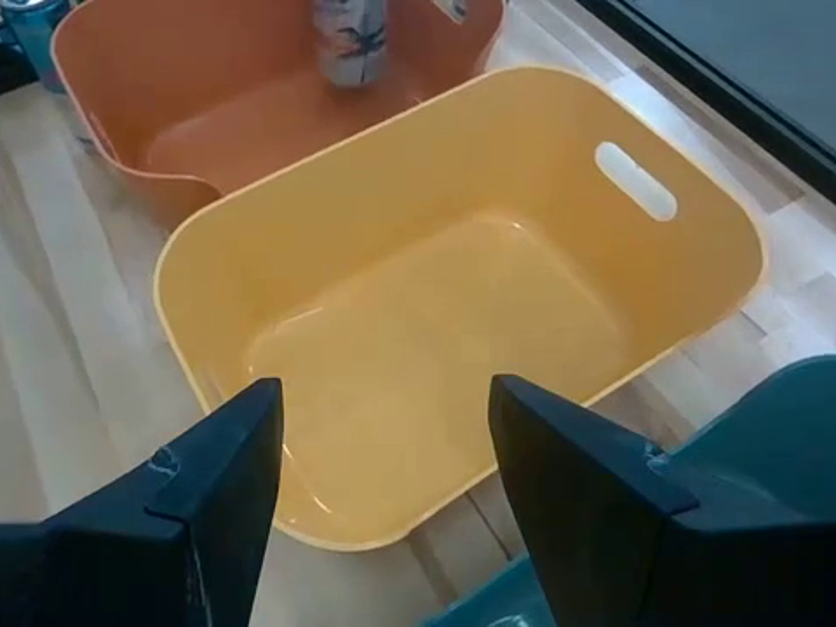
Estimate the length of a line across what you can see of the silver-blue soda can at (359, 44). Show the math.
Real span ≈ 4.8 cm
Edges: (323, 44), (385, 44)
Apparent span = 385 - 323 = 62 px
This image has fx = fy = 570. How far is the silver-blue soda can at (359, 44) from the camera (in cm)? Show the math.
Depth = focal length · real span / apparent span = 570 · 4.8 / 62 = 44.1 cm
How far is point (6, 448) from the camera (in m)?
0.36
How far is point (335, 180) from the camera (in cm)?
32.0
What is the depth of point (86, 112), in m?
0.35
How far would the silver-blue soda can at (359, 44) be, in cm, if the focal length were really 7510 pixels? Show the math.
Depth = focal length · real span / apparent span = 7510 · 4.8 / 62 = 581.4 cm
